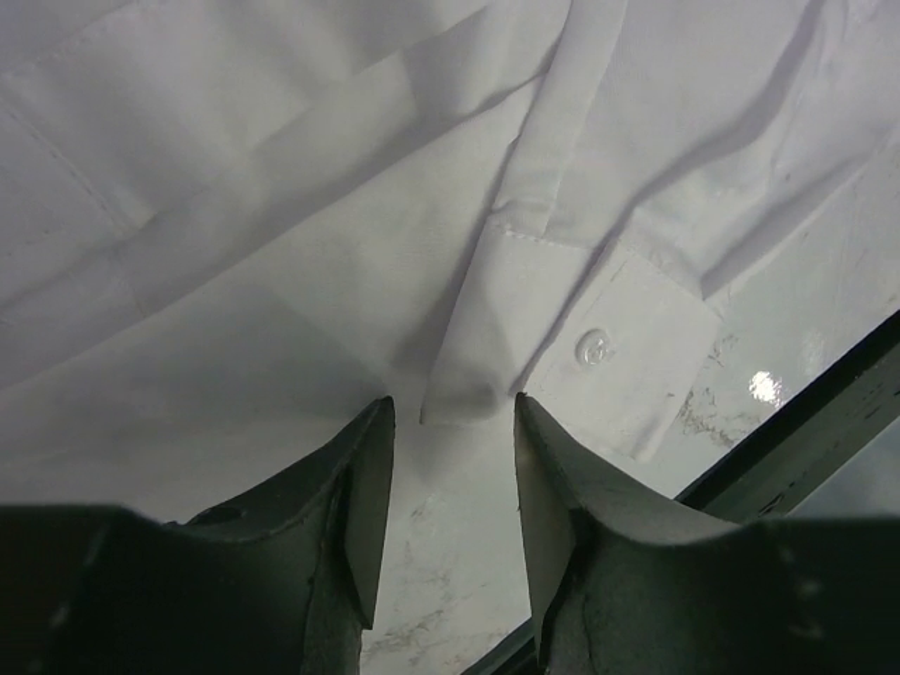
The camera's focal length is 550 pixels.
### If the frame stays fixed, which way must the picture move to put the white shirt near (283, 253) in the centre, right or left?
right

### If the image were mistakenly rotated a full 360 degrees, which side of centre would the white shirt near (283, 253) land on, right or left?
left

### If someone said the camera shows the buttoned cuff near (619, 352) on the gripper's right, would you disagree or agree?
agree

